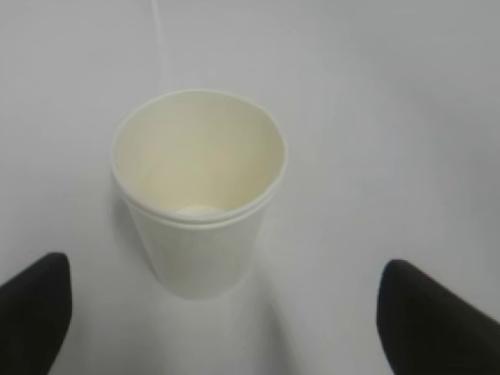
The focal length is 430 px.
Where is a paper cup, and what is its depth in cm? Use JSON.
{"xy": [199, 157], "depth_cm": 21.3}
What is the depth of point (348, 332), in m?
0.198
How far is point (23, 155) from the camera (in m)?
0.270
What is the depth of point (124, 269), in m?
0.217
